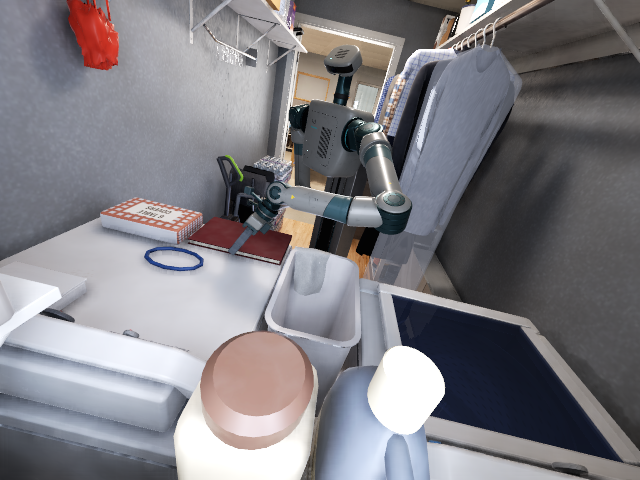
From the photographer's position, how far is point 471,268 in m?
1.53

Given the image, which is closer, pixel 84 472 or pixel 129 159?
pixel 84 472

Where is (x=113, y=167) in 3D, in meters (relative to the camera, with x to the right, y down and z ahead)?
(-0.794, -0.279, 1.000)

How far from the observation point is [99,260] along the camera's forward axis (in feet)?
2.44

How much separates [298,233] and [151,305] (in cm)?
255.0

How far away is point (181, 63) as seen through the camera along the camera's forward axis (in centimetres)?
123.4

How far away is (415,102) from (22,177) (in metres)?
1.43

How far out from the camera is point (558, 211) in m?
1.05

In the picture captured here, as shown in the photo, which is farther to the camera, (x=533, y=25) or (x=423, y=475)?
(x=533, y=25)

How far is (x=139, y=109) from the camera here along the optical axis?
1.05m

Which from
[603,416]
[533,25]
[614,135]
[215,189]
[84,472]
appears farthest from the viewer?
[215,189]

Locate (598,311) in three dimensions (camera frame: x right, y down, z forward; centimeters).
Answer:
(87.9, 22.6, 82.1)

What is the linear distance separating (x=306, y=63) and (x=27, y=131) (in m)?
7.30

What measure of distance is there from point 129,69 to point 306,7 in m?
2.13

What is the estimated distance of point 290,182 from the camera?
4888 mm

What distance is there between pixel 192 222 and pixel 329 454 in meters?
0.87

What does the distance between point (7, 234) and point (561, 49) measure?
2237mm

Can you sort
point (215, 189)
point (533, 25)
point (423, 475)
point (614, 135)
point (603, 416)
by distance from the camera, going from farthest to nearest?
point (215, 189) > point (533, 25) > point (614, 135) > point (603, 416) > point (423, 475)

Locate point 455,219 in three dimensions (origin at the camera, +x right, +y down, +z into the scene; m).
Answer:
(0.971, -0.147, 1.863)

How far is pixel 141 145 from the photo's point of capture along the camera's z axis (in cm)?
111.2

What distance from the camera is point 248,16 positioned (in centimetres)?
163.0

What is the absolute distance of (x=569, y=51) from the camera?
1171 millimetres

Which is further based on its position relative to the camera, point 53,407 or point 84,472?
point 84,472
